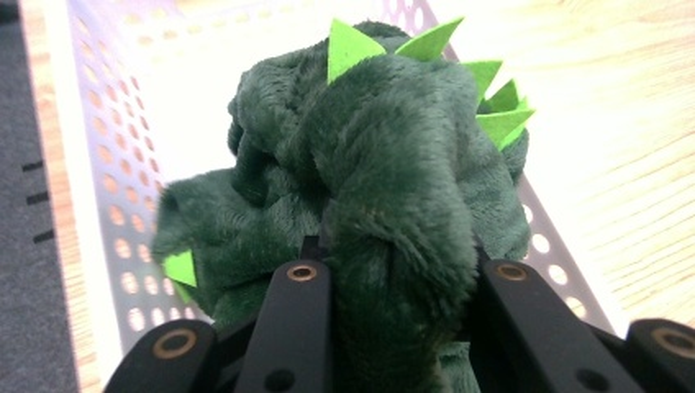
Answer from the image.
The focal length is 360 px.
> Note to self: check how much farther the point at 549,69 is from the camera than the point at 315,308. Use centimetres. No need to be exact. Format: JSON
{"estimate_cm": 19}
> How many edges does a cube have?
A cube has twelve edges.
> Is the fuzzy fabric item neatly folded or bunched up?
It is bunched up.
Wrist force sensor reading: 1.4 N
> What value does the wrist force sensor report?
1.4 N
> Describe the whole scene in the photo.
A fuzzy dark green item with bright green felt spikes lies bunched up in a pale plastic basket with round holes. The basket is on a light wood-grain surface, with a grey area visible at the left. The black fingers of a gripper reach in from the bottom of the view, on either side of the fabric.
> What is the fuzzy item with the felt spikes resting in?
It is resting in a light-coloured plastic basket with holes in its sides.
